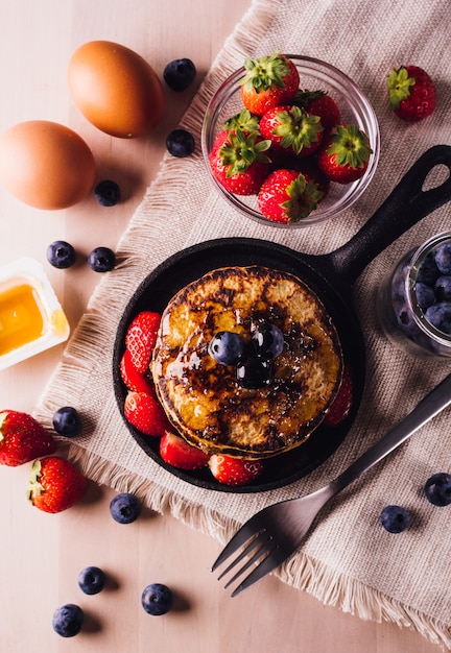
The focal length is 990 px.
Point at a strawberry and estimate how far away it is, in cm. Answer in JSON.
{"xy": [287, 196], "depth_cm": 48.6}
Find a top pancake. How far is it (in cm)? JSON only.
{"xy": [218, 385], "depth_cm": 49.5}
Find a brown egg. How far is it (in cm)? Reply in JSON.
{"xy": [115, 89], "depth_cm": 51.4}
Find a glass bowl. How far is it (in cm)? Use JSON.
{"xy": [348, 111], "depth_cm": 53.9}
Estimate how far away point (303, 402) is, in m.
0.500
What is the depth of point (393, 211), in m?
0.514
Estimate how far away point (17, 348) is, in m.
0.545
